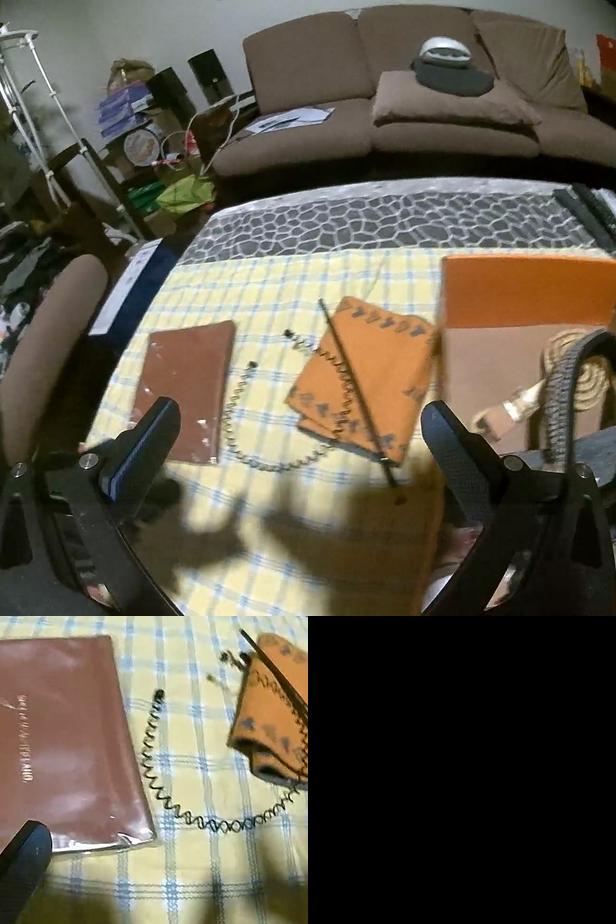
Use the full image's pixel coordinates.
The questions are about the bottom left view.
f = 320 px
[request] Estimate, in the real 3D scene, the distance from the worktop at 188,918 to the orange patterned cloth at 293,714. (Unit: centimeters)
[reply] 17.4
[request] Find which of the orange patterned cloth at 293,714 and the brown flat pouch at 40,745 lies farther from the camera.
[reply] orange patterned cloth
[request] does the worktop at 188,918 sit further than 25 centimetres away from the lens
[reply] No.
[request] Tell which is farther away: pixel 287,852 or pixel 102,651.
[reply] pixel 102,651
